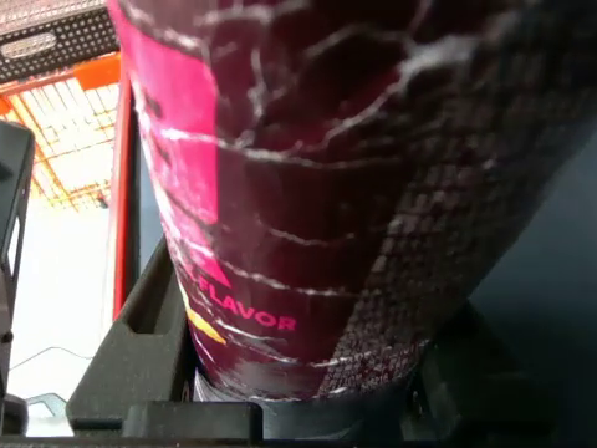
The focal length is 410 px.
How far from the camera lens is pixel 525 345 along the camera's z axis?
179mm

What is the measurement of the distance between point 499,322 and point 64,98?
669 mm

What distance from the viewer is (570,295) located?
19.3cm

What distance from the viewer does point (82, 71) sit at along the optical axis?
1.915 feet

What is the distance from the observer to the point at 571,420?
16.1cm

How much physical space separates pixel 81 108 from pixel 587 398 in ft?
2.321

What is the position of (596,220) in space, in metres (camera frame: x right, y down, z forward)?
(0.150, -0.002, 0.220)

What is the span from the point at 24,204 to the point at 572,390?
488mm

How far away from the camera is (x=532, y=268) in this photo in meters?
0.203

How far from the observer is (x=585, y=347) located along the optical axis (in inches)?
7.00

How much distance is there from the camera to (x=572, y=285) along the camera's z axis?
0.196 m

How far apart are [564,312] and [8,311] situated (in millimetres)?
425

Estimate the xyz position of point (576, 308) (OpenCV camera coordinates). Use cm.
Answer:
(12.1, 3.7, 18.9)

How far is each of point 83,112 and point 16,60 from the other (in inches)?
4.78

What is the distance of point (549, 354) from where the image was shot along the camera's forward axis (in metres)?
0.176

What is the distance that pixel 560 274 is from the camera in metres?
0.200

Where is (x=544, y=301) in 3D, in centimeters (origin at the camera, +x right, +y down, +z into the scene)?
(10.9, 3.5, 19.1)

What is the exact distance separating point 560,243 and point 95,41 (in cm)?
61.4
